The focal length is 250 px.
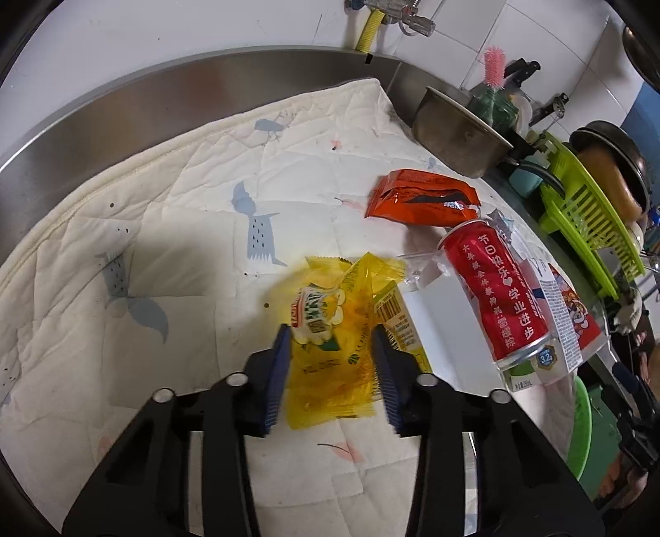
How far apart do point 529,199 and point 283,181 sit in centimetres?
61.5

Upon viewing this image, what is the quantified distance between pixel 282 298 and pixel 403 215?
0.129 meters

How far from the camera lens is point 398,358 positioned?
0.089 metres

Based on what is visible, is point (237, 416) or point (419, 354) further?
point (419, 354)

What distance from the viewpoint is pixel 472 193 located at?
21.3cm

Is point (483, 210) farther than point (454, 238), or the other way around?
point (483, 210)

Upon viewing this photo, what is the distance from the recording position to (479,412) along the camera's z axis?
0.063 metres

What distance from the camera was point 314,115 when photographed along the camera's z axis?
26.7 cm

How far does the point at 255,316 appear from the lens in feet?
0.493

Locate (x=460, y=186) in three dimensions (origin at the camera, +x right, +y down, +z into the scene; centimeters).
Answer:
(12.2, -7.7, 21.3)

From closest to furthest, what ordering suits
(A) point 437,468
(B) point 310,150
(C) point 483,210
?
1. (A) point 437,468
2. (B) point 310,150
3. (C) point 483,210

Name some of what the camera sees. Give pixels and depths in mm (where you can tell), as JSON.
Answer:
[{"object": "orange foil packet", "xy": [420, 198], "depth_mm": 206}, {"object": "red soda can", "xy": [497, 289], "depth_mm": 147}, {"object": "quilted white cloth", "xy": [144, 231], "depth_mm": 146}, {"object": "clear plastic bottle", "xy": [425, 269]}, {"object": "steel pot", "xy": [453, 132], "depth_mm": 321}, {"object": "white milk carton", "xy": [548, 289], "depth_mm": 159}]

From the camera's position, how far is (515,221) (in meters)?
0.347

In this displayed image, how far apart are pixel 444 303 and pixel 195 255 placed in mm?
176

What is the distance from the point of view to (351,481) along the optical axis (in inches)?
4.26

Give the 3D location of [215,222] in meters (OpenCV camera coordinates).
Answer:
(-0.089, -0.034, 0.178)

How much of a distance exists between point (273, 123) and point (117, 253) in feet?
0.595

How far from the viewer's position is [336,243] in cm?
20.1
